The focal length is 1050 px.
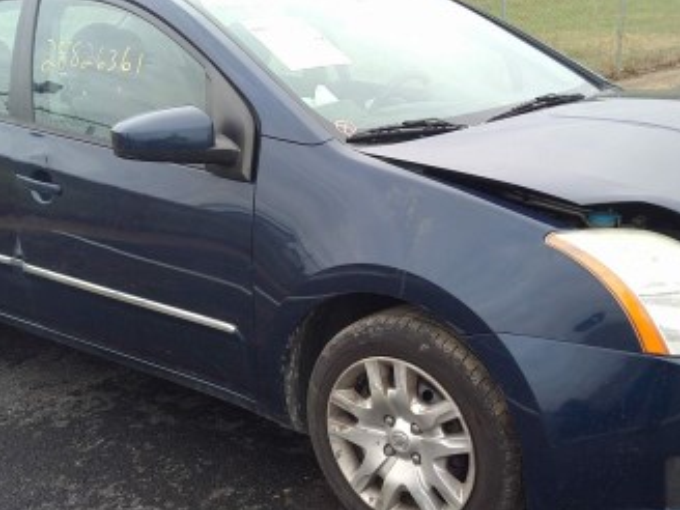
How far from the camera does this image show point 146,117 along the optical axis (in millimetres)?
2966

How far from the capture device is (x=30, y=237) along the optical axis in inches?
145

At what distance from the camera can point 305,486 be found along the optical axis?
3247 millimetres

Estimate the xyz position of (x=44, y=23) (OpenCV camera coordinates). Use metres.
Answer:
(-1.04, -0.81, 3.75)

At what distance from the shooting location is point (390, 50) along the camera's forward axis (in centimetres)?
356

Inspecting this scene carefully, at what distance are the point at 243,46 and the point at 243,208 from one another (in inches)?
20.7

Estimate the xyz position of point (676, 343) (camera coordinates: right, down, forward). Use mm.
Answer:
(777, 203, 2392)

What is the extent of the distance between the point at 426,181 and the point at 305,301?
488mm

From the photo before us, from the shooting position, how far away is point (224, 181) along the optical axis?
307 cm

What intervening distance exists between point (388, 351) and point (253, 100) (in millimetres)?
865

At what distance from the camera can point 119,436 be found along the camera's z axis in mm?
3644

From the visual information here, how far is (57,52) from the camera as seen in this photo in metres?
3.68

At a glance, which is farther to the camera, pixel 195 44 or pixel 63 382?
pixel 63 382

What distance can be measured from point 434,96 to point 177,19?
85 centimetres

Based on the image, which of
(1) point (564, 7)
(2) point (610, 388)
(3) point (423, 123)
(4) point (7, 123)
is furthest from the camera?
(1) point (564, 7)

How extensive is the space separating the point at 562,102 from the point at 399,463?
145 cm

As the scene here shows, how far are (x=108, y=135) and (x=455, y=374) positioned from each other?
1.50 meters

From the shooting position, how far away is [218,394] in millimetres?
3309

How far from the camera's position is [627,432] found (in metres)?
2.41

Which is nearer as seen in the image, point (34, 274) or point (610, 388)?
point (610, 388)

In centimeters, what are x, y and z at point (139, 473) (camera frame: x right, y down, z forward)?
(-65, 71, 337)

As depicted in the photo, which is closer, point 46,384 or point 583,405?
point 583,405

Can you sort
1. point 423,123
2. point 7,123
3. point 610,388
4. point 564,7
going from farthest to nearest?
point 564,7 > point 7,123 > point 423,123 > point 610,388
